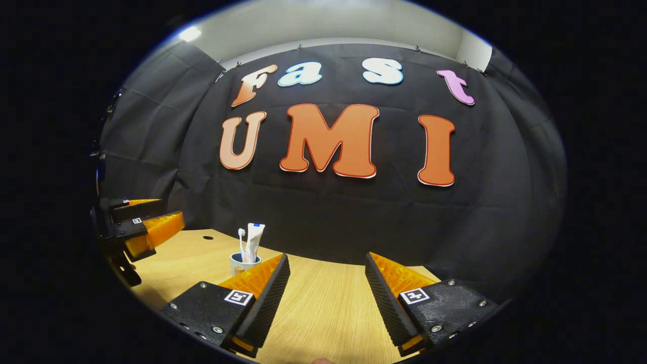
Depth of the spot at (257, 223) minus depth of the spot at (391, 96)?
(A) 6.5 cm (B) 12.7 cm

(B) 12.7 cm

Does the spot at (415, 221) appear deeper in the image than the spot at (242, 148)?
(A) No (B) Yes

(A) No

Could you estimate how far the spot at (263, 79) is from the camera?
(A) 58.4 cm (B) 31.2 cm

(A) 58.4 cm

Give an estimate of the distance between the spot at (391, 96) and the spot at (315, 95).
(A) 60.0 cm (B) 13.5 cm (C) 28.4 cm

(C) 28.4 cm

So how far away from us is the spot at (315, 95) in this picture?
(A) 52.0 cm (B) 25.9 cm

(A) 52.0 cm

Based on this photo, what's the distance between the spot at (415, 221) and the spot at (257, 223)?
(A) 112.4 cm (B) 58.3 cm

(B) 58.3 cm

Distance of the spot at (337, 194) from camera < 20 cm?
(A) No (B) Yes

(A) No

